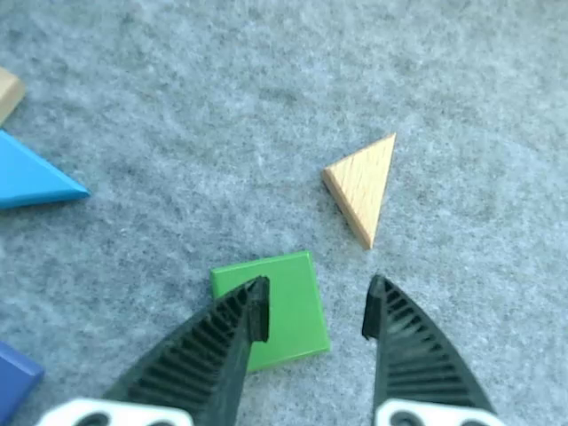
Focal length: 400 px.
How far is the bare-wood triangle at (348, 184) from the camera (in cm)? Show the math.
Actual size ≈ 2.4 cm
Endpoints: (323, 180), (384, 192)
Size in pixels = √((384 − 323)² + (192 − 180)²) = 62 px
Distance = focal length × actual size ÷ size in pixels = 400 × 2.4 ÷ 62 = 15.5 cm
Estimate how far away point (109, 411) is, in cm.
7.2
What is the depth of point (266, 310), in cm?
11.5
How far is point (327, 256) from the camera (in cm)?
15.2
